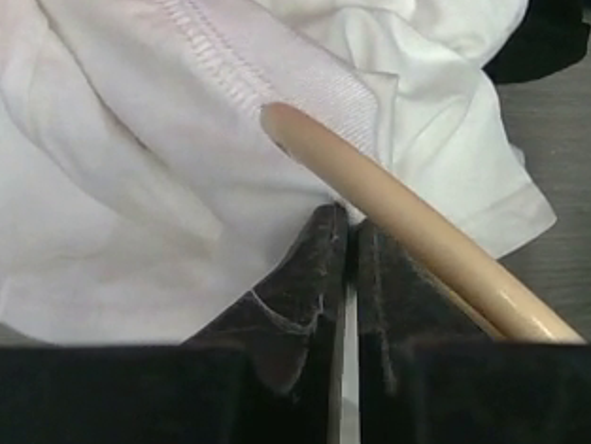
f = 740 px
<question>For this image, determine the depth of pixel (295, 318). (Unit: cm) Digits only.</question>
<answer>9.2</answer>
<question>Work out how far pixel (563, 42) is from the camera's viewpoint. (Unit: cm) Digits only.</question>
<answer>33.5</answer>
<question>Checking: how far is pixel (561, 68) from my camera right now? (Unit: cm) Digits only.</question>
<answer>35.3</answer>
